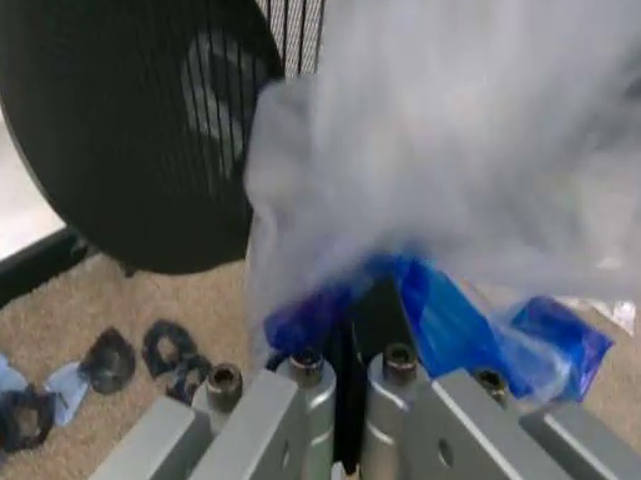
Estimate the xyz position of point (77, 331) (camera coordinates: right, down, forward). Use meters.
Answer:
(-0.285, 0.080, 0.455)

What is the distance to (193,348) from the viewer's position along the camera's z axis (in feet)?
1.601

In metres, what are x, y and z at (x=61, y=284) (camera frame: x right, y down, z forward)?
(-0.316, 0.041, 0.473)

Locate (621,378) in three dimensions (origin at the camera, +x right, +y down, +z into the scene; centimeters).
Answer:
(46.1, 16.0, 65.4)

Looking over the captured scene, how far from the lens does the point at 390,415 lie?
9.1 cm

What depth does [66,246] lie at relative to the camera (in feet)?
1.519

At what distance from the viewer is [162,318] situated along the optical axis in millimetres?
492

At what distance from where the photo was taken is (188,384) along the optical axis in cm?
46.2

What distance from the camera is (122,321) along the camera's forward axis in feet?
1.564

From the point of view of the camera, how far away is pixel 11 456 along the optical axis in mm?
381

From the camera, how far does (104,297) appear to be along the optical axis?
0.483m

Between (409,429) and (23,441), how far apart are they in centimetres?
45.6

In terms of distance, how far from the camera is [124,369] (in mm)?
451
